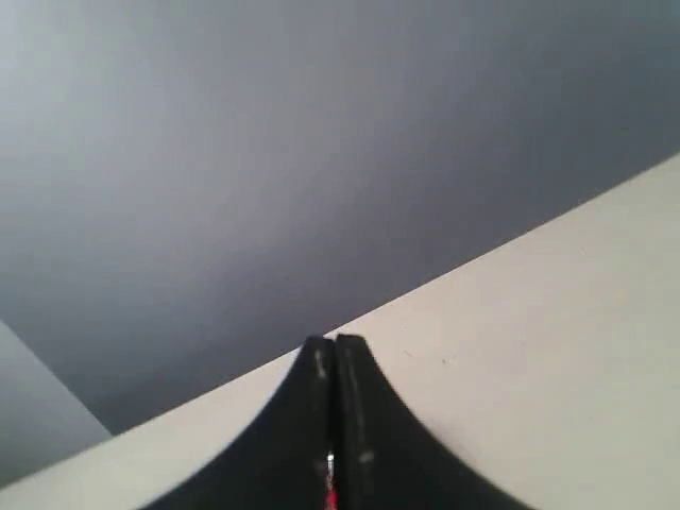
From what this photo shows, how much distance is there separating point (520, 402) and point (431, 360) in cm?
12.2

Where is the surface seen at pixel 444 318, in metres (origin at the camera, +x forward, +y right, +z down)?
(0.592, 0.119, 0.097)

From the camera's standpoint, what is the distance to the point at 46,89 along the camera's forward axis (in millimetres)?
773

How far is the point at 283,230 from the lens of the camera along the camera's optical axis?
33.12 inches

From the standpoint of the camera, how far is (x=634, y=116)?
728 mm

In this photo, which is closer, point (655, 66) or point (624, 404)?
point (624, 404)

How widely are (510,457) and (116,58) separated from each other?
0.707m

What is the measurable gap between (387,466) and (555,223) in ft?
2.013

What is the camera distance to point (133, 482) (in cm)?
66.2

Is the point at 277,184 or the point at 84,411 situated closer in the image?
the point at 277,184

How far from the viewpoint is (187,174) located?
81.6cm

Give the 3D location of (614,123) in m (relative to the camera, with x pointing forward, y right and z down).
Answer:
(0.735, 0.383, -0.151)

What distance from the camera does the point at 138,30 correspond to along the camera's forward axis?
0.737 meters

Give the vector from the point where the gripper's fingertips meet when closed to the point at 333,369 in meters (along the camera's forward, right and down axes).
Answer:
(-0.022, -0.001, -0.006)

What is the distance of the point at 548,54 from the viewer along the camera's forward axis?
70.5 cm

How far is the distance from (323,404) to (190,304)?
87.3 cm

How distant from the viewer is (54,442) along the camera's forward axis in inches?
43.44

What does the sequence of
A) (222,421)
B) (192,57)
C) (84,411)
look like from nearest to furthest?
(222,421) < (192,57) < (84,411)

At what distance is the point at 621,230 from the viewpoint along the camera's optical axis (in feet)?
1.784

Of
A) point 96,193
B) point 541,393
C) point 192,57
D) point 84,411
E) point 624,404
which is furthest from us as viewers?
point 84,411

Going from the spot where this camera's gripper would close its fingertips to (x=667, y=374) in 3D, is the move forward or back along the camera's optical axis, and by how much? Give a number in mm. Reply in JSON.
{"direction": "forward", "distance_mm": 257}

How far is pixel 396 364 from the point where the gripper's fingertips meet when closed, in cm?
46.9

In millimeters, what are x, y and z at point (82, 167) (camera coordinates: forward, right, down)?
(821, -399, -101)

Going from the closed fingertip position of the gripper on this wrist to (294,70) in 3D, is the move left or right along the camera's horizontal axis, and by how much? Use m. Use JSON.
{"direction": "left", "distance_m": 0.062}

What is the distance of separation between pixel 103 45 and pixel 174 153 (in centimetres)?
17.5

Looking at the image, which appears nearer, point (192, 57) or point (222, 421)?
point (222, 421)

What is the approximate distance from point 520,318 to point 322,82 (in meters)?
0.427
